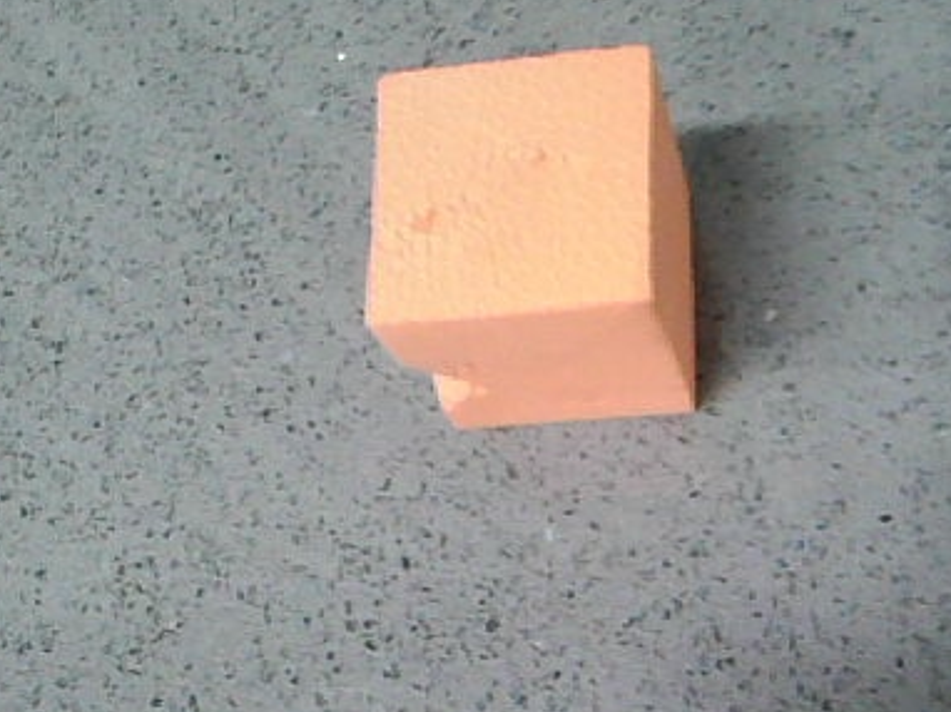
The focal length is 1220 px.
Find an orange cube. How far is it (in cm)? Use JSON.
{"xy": [529, 282], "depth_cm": 24.3}
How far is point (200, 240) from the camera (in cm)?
33.6
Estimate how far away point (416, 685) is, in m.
0.285
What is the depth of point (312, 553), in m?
0.301
